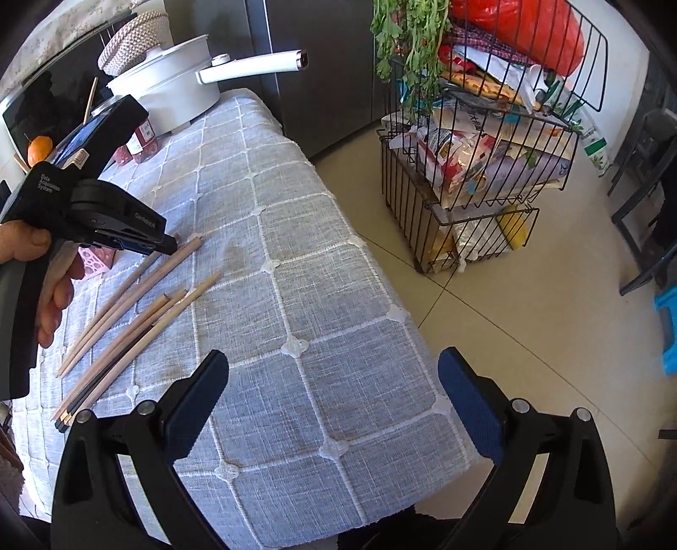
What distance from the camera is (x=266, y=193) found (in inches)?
9.95

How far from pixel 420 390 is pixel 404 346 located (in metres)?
0.031

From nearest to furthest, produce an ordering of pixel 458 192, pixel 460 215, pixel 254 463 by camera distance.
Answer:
pixel 254 463, pixel 458 192, pixel 460 215

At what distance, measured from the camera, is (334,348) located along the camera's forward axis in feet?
0.539

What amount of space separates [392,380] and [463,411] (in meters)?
0.075

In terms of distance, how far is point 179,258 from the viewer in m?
0.215

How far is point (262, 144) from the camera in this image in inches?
12.33

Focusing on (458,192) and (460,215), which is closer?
(458,192)

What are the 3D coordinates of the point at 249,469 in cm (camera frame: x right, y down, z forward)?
(-5.2, 11.7, 12.3)

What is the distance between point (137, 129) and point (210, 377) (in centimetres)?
46.1

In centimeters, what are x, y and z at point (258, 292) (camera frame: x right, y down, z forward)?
(-5.7, 1.0, 19.1)

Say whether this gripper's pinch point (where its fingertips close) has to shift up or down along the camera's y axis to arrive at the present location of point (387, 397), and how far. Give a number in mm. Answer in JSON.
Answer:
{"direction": "down", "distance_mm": 35}

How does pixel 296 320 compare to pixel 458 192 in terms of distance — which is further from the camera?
pixel 458 192

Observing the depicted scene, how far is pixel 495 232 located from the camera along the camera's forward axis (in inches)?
18.79

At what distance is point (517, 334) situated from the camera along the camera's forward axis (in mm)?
473

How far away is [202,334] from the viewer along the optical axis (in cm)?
17.6

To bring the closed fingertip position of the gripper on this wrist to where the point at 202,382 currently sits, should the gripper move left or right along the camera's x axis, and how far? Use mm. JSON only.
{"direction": "left", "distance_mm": 49}

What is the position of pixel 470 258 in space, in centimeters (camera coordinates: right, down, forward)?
(28.2, -4.4, 48.3)

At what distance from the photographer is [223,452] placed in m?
0.129

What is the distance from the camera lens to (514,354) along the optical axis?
0.453 metres

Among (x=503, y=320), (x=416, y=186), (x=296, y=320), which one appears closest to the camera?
(x=296, y=320)

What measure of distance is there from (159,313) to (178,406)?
161mm

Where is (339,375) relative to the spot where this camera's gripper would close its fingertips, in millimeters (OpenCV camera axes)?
(2, 23, 26)

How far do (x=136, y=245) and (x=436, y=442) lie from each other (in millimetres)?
292

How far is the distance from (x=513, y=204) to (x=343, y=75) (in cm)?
59.5

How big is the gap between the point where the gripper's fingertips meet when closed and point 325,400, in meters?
0.042

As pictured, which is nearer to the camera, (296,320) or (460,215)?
(296,320)
